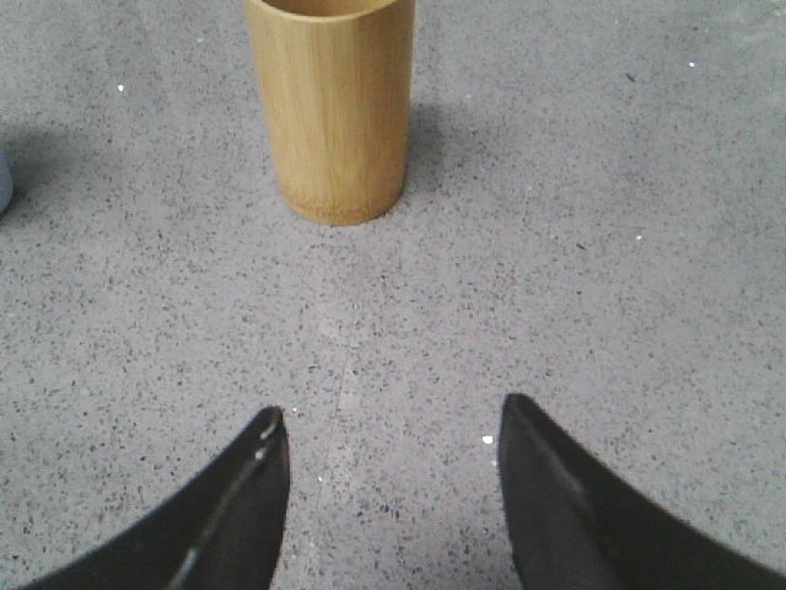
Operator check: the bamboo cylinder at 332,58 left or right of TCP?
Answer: left
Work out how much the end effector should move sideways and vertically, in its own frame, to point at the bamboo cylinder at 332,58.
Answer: left 2.9 cm and up 6.9 cm
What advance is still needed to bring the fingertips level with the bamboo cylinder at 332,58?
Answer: 18.5 cm
